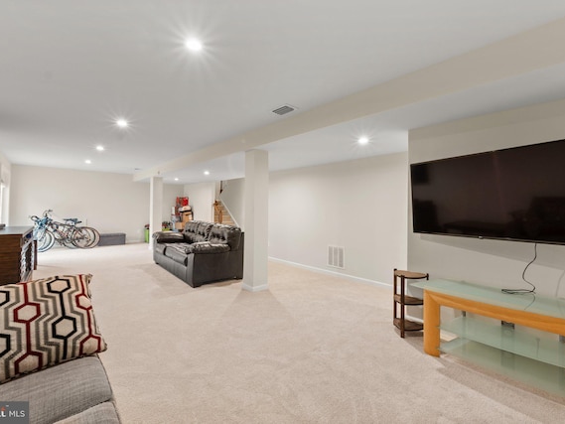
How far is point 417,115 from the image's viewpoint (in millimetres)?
2785

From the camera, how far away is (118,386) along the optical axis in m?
2.01

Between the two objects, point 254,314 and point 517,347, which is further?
point 254,314

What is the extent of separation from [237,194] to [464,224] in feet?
24.1

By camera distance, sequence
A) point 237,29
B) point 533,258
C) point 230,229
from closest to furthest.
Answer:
1. point 237,29
2. point 533,258
3. point 230,229

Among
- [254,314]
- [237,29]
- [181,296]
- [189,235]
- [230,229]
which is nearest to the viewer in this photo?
[237,29]

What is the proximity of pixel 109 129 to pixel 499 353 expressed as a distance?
17.7 feet

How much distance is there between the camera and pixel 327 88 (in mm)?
2787

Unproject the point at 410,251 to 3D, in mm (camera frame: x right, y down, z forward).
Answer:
(1489, 464, 3311)

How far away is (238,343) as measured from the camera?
8.86 feet

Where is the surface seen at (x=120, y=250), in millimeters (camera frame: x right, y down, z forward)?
(-4750, 1136, 8169)

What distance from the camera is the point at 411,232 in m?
3.30

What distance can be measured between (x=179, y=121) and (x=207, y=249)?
6.68 feet

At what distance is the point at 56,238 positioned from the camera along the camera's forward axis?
8.07 meters

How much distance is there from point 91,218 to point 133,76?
828 centimetres

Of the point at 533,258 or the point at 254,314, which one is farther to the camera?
the point at 254,314

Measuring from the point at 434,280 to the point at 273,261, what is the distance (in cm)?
447

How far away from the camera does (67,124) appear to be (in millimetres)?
4002

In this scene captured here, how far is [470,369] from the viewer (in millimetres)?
2355

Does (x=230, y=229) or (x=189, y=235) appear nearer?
(x=230, y=229)

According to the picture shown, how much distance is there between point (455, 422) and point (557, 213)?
1.70 m

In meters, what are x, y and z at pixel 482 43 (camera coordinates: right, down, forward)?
(1.43, -1.21, 2.05)

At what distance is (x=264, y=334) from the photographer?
2893 mm
